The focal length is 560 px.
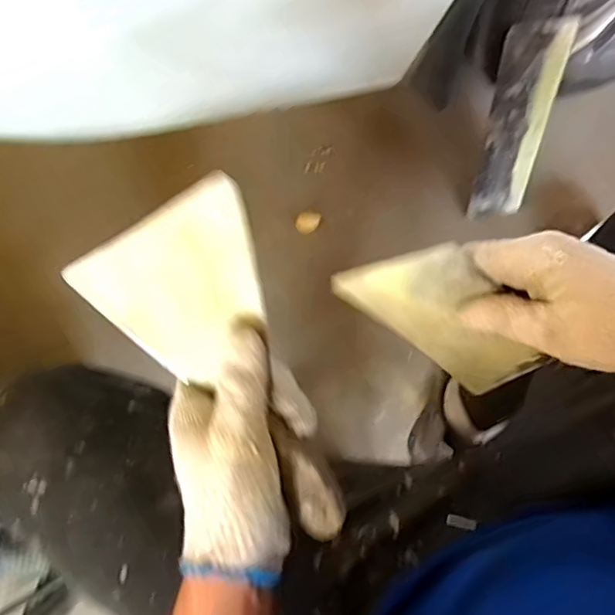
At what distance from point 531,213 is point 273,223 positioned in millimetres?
435

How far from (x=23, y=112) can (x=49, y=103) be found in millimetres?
29

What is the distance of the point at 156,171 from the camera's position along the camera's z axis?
0.953 meters

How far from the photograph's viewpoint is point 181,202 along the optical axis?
0.287 metres

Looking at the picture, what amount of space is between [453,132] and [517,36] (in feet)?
0.682

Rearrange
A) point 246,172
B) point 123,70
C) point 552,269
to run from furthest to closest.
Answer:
point 246,172 → point 123,70 → point 552,269

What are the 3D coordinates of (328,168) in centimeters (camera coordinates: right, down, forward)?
(3.7, -24.0, 96.6)

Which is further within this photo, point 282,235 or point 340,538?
point 282,235

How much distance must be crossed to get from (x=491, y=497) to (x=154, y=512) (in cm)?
24.5

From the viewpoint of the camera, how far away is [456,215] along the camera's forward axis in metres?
0.929

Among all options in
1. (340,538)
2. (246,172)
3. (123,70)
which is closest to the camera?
(340,538)

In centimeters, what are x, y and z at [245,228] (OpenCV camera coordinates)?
(-3.2, -4.0, 28.5)

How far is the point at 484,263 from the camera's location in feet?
1.065

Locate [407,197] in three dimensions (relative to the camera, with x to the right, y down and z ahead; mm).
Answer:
(170, -188, 951)

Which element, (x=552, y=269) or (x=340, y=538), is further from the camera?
(x=340, y=538)

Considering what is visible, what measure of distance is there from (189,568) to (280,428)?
8.5 cm

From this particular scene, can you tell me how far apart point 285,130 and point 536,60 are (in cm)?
40.7

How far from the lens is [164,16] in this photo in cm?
53.9

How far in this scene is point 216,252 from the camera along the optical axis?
29.4cm

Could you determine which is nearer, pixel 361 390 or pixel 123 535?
pixel 123 535

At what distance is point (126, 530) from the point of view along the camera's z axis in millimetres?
383

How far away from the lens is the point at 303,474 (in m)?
0.321

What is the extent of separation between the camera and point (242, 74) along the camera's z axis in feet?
1.983
